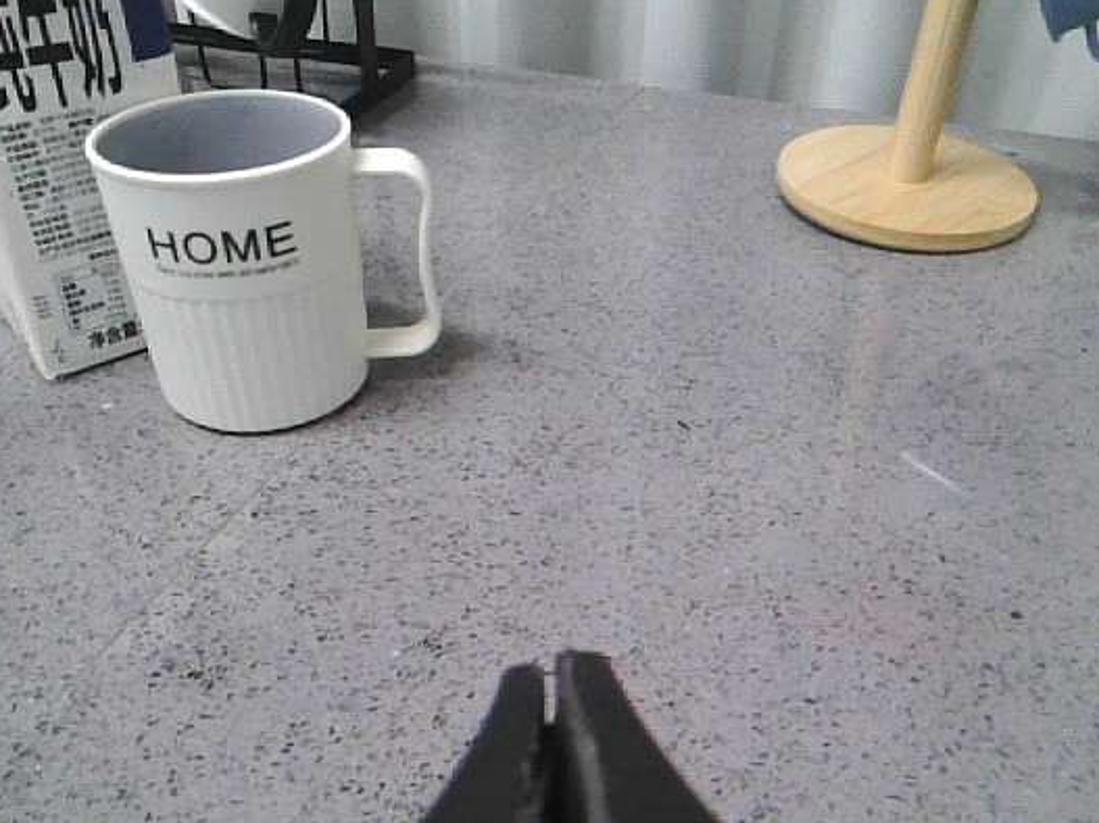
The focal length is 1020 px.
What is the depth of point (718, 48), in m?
0.662
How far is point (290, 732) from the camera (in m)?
0.258
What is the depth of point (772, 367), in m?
0.395
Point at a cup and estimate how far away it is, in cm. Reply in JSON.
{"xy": [251, 261], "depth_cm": 31.4}
